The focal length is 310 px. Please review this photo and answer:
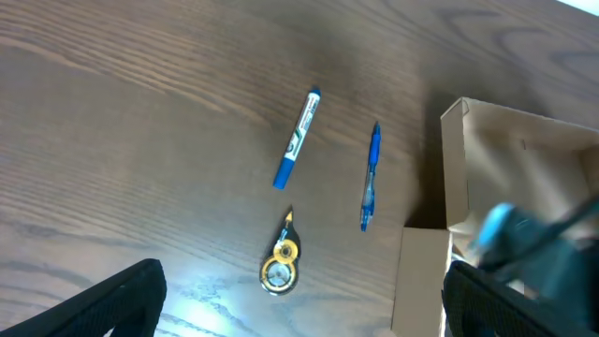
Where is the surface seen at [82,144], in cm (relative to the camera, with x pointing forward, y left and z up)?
(35.8, 26.0, 2.9)

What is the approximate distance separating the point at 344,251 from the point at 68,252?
322 mm

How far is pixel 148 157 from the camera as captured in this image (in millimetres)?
367

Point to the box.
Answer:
[524,159]

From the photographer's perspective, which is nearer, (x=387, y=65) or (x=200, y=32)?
(x=200, y=32)

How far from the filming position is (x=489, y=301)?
0.238 feet

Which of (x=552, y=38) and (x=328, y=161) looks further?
(x=552, y=38)

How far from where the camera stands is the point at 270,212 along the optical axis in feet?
1.245

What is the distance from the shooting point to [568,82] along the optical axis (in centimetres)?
47.8

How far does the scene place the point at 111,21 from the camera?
15.09 inches

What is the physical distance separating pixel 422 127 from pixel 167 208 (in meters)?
0.354

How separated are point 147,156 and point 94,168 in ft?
0.199

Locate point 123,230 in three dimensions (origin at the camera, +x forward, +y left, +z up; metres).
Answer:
(0.352, 0.208, -0.072)

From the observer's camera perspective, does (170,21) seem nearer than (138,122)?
No

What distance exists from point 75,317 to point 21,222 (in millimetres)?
386

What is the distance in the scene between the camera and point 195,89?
0.387m

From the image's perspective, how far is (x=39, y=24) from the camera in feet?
1.214

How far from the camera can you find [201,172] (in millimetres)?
374

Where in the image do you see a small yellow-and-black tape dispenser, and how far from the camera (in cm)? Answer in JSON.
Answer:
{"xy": [279, 265], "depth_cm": 36.2}

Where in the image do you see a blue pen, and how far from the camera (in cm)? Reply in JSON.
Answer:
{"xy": [370, 178], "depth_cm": 40.4}

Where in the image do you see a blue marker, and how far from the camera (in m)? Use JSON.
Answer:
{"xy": [298, 139], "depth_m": 0.386}
